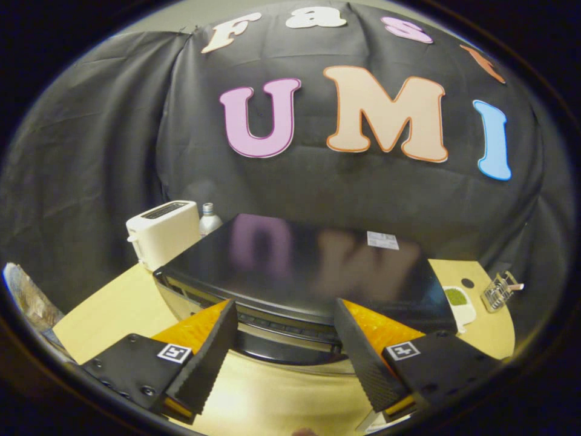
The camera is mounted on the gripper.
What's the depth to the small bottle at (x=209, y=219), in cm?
48.0 centimeters.
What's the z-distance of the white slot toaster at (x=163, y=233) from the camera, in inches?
It's roughly 17.2 inches from the lens.
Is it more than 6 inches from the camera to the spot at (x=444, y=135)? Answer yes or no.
Yes.
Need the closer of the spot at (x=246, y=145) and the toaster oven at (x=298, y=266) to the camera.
Going with the toaster oven at (x=298, y=266).
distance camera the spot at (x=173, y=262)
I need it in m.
The depth is 0.200 meters.
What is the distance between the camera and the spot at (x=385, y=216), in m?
0.553 meters, roughly.
